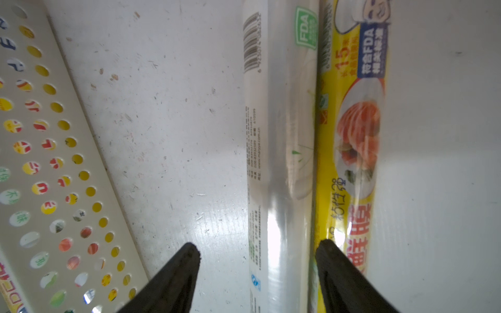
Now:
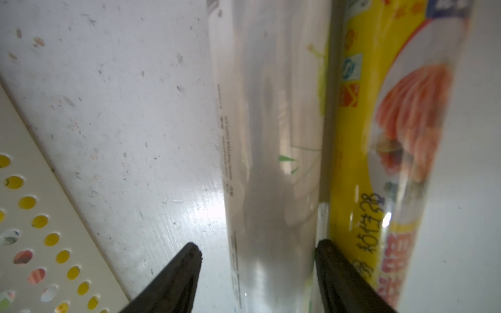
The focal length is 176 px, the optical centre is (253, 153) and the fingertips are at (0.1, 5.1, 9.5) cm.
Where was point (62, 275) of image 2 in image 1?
[108, 252]
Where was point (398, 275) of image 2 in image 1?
[361, 237]
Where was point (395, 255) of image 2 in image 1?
[356, 221]
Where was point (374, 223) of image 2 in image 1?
[341, 198]
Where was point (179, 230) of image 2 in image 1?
[200, 219]
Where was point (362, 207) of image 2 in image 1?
[333, 187]
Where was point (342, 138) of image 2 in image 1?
[320, 143]
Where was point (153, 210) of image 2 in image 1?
[181, 202]
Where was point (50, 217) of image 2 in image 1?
[103, 205]
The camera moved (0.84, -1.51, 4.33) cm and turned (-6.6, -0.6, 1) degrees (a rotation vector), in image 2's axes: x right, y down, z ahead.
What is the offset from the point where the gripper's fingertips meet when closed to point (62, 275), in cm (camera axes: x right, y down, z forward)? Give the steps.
In image 1: (108, 252)
Lens distortion: small
Corrected for the turn = (108, 252) rotated by (6.6, 0.6, -1) degrees = (120, 228)
Shift in x = 120 − 62 = 58 px
Pixels from centre = 120 − 253 = -133 px
Depth = (focal length × move right − pixels from centre × move ahead) / shift = (176 × 0.84 − (-133) × 4.33) / 58 = (147.84 − (-575.89)) / 58 = 723.73 / 58 = 12.5 cm
Right of the camera ≈ -13.7 cm
Down from the camera ≈ 8.1 cm
Offset = (right, down, depth) − fingertips = (-13.7, 8.1, 12.5) − (0.1, 5.1, 9.5) = (-13.8, 3.0, 3.0) cm
Would the fingertips close on that exact spot? no
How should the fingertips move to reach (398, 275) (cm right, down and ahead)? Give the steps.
In image 1: (361, 237)
Lens distortion: small
Corrected for the turn = (361, 237) rotated by (6.6, 0.6, -1) degrees = (360, 212)
Shift in y = 212 − 275 = -63 px
Pixels from centre = 212 − 153 = 59 px
Depth = (focal length × move down − pixels from centre × move ahead) / shift = (176 × (-1.51) − 59 × 4.33) / (-63) = (-265.76 − 255.47) / (-63) = -521.23 / (-63) = 8.3 cm
Right of the camera ≈ 6.9 cm
Down from the camera ≈ 5.4 cm
Offset = (right, down, depth) − fingertips = (6.9, 5.4, 8.3) − (0.1, 5.1, 9.5) = (6.8, 0.3, -1.2) cm
Would the fingertips close on that exact spot? no
